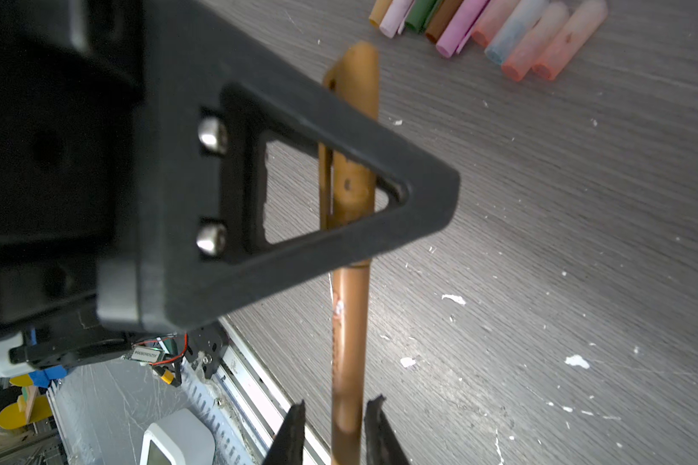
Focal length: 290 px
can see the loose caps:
1
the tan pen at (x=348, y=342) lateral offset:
Right: 0.4 cm
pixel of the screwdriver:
No screwdriver in view
